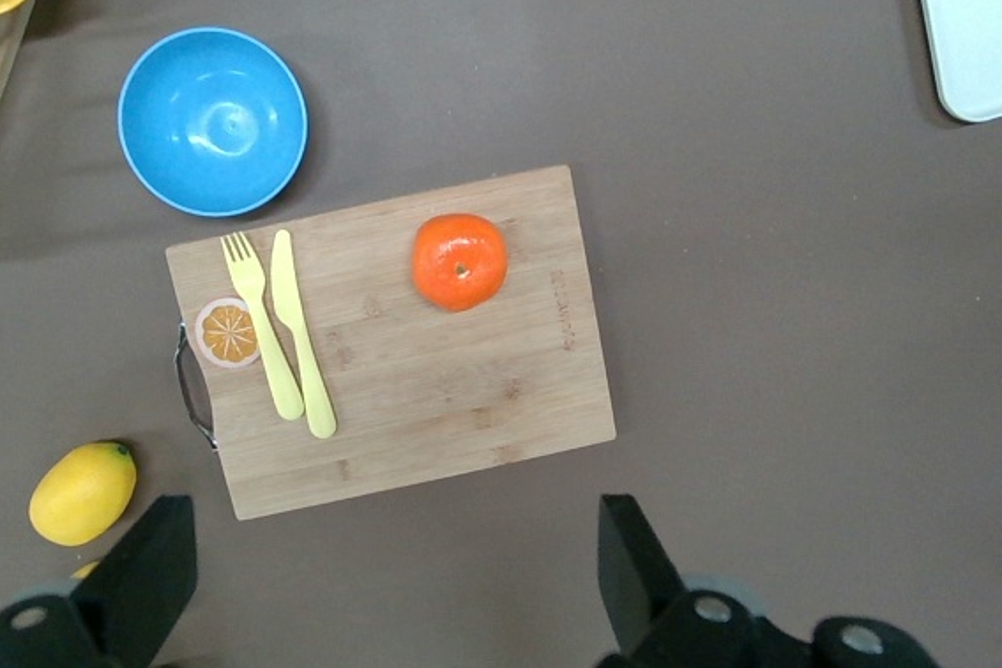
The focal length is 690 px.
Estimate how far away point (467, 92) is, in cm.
55.4
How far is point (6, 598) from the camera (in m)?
0.580
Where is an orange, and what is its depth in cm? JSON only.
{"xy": [458, 248], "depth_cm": 50.0}
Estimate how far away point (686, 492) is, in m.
0.605
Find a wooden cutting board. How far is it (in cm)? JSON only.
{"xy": [493, 384], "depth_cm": 56.9}
